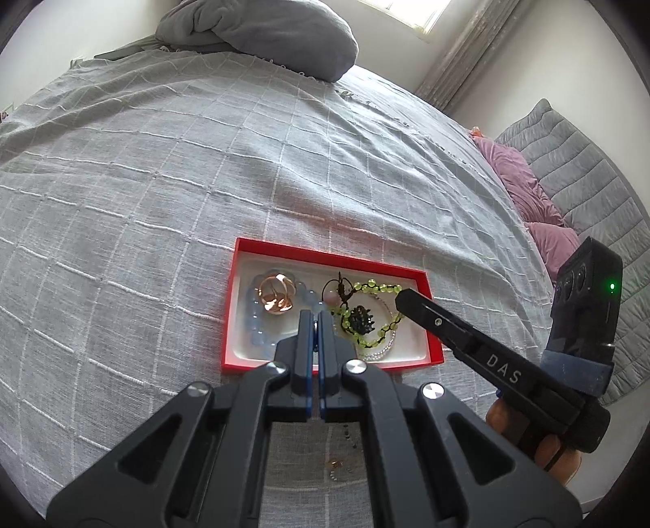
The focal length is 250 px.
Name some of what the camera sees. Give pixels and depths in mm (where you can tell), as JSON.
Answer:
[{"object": "green bead bracelet", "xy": [393, 325]}, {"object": "bed", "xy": [162, 182], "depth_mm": 235}, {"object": "red tray", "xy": [228, 320], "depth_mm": 154}]

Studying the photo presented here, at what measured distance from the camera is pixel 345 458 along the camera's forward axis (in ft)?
0.533

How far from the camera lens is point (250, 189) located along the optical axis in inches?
11.06

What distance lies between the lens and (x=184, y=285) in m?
0.193

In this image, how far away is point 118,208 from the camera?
196 mm

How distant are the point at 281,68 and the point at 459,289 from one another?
0.668 metres

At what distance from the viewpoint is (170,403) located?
0.184 ft

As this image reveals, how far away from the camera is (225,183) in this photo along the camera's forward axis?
270mm

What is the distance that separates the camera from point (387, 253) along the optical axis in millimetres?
305

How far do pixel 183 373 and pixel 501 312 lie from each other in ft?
1.597

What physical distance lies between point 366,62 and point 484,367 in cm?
242.9

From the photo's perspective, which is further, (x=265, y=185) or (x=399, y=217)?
(x=399, y=217)

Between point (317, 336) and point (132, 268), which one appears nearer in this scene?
point (317, 336)

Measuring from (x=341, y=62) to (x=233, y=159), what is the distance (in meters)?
0.554

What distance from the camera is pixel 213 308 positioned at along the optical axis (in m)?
0.195

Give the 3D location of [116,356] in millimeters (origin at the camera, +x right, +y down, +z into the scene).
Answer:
(-154, 78, 138)

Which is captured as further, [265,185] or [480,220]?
[480,220]

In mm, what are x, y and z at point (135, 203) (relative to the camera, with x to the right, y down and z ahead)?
(-188, -55, 210)
